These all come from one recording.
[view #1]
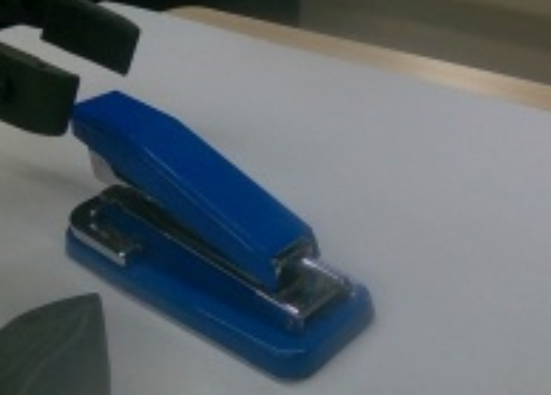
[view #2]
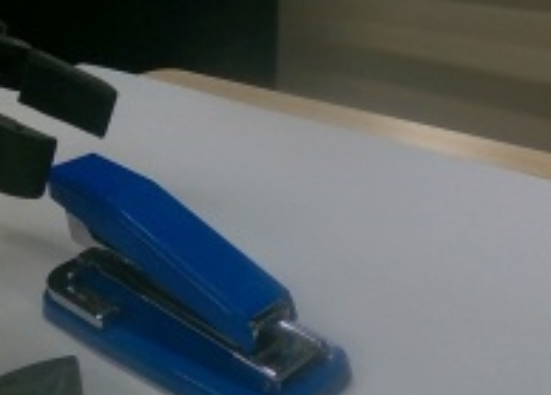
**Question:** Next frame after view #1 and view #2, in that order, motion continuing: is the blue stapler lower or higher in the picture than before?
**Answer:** lower

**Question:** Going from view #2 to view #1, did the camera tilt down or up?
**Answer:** down

